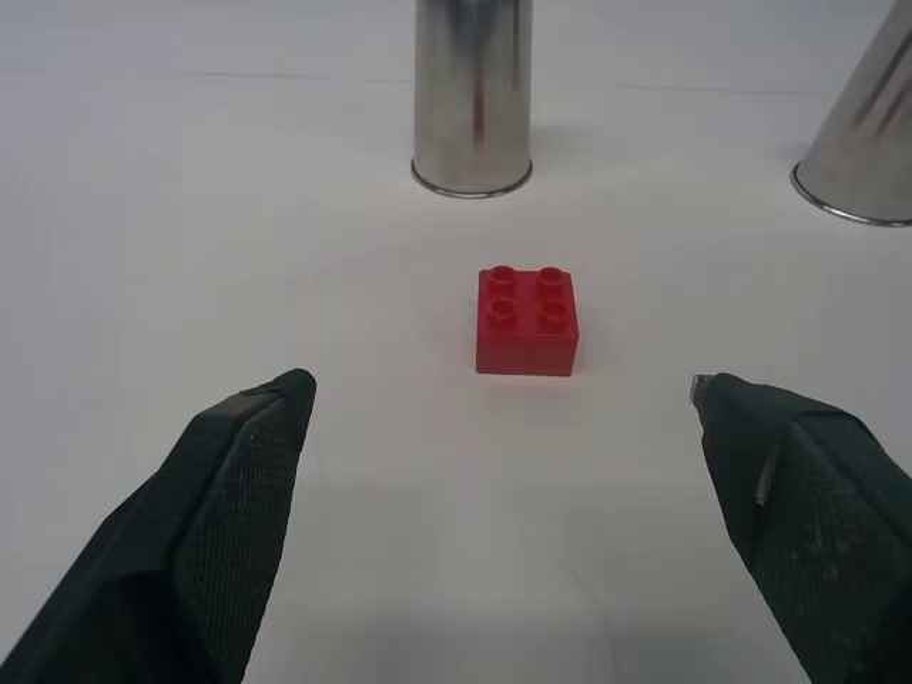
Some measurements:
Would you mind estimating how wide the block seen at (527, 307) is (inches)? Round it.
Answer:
1 inch
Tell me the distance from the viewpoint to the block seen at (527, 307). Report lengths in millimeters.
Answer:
Estimated at 170 millimeters.
